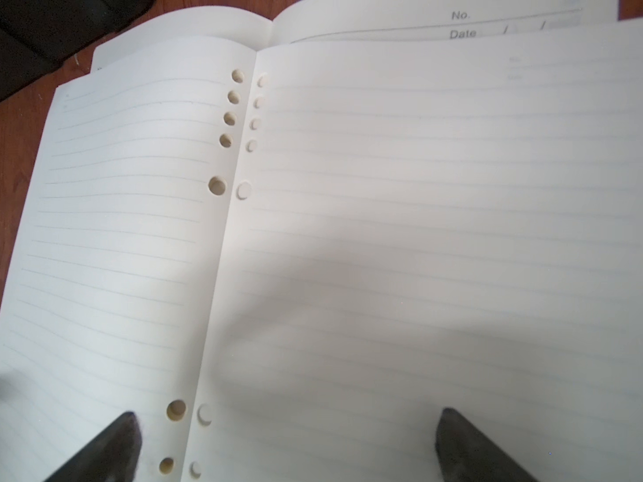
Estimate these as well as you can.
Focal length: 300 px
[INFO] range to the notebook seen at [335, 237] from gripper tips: 6.5 centimeters
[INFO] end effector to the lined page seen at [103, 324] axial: 4.9 centimeters
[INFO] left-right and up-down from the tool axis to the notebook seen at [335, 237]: 1.7 centimeters to the right; 4.3 centimeters up
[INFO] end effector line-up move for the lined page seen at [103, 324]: 8.9 centimeters to the left; 0.1 centimeters up
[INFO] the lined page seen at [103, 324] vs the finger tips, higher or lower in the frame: higher
